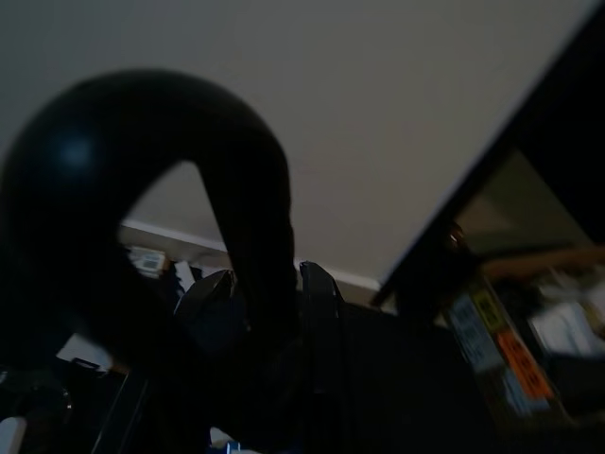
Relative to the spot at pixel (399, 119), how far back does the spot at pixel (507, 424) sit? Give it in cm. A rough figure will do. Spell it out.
eighteen centimetres
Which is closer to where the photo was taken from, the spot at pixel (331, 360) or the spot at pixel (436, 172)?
the spot at pixel (331, 360)
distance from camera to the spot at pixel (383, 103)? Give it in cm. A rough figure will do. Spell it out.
forty-seven centimetres
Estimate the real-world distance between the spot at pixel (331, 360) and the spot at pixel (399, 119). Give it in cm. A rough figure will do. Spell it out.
forty-six centimetres
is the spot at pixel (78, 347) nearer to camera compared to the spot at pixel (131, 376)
no
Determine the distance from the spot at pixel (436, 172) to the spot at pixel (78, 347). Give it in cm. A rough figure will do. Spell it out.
sixty-one centimetres
